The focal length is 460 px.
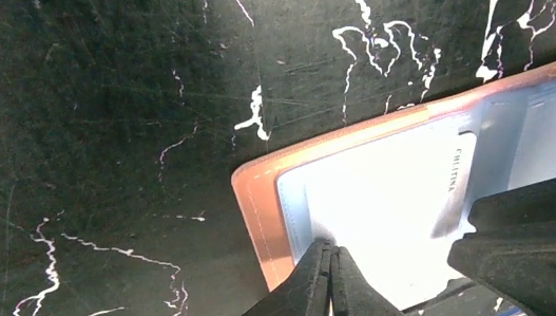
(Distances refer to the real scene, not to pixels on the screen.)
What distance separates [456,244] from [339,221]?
4.0 centimetres

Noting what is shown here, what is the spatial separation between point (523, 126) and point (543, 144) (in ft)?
0.053

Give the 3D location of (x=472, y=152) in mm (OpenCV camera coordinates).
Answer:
(64, -2, 144)

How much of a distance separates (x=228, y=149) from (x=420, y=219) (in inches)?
3.04

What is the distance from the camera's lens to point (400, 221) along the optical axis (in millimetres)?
153

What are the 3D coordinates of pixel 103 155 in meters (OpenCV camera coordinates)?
(-0.038, 0.000, 0.108)

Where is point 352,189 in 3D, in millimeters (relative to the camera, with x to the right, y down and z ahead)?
(23, 10, 136)

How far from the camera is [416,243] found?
165 mm

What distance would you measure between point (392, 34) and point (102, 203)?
3.21 inches

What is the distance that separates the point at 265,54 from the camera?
10.4 centimetres

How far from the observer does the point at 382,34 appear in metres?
0.110

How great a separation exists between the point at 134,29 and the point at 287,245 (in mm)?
81

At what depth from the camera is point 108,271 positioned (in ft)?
0.436

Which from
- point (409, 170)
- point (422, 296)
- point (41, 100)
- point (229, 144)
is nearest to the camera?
point (41, 100)

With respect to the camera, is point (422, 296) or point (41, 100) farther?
point (422, 296)

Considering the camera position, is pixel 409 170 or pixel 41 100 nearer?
pixel 41 100

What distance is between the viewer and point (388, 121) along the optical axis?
12.7 centimetres

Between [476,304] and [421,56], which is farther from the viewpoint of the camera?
[476,304]

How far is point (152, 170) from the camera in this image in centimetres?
11.5

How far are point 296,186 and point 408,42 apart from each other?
48mm

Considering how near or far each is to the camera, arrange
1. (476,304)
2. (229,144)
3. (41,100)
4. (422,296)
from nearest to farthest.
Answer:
(41,100)
(229,144)
(422,296)
(476,304)

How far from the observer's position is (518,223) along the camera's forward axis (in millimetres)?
146

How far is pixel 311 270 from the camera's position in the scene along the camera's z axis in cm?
11.5
